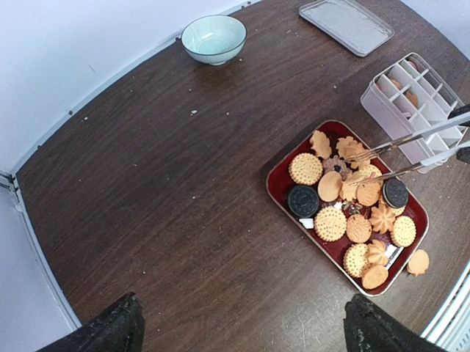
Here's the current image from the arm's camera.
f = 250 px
Would the right arm have the shorter reach to the white divided box @ (x=384, y=99), if arms stood at the photo's left and right edges?
(A) yes (B) no
Answer: (A) yes
Ignoring the half of the frame that the part of the white divided box @ (x=384, y=99) is in, which half remains to look at, left or right?
(A) right (B) left
Answer: (B) left
